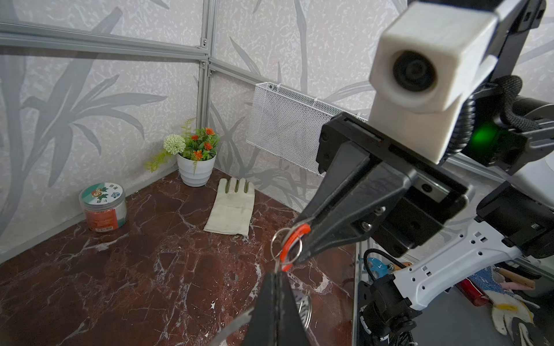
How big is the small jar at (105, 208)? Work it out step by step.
Physical size: about 11.3 cm
Edge pixels: (98, 183), (111, 230)
Size in pixels = sqrt((111 - 98)^2 + (230 - 183)^2) = 49 px
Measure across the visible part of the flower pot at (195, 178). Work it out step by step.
Physical size: about 10.4 cm
Edge pixels: (179, 170), (211, 171)
Size in pixels = sqrt((211 - 179)^2 + (171 - 170)^2) = 32 px
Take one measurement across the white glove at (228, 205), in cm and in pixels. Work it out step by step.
Physical size: about 13.0 cm
Edge pixels: (214, 202), (252, 210)
Size in pixels = sqrt((252 - 214)^2 + (210 - 202)^2) = 39 px
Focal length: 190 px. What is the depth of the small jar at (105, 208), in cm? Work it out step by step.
Distance from the camera = focal length * physical size / size in pixels = 190 * 11.3 / 49 = 43.8 cm
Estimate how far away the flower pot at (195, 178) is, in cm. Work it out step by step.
Distance from the camera = focal length * physical size / size in pixels = 190 * 10.4 / 32 = 61.8 cm
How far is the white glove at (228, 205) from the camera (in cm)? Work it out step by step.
Distance from the camera = focal length * physical size / size in pixels = 190 * 13.0 / 39 = 63.3 cm
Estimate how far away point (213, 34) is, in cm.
66.4
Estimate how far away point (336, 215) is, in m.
0.117
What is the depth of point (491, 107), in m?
0.164
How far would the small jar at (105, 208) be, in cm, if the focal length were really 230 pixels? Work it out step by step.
Distance from the camera = focal length * physical size / size in pixels = 230 * 11.3 / 49 = 53.0 cm
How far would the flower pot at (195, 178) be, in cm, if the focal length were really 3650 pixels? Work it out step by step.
Distance from the camera = focal length * physical size / size in pixels = 3650 * 10.4 / 32 = 1186.2 cm
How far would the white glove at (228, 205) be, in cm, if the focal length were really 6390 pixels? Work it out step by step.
Distance from the camera = focal length * physical size / size in pixels = 6390 * 13.0 / 39 = 2130.0 cm
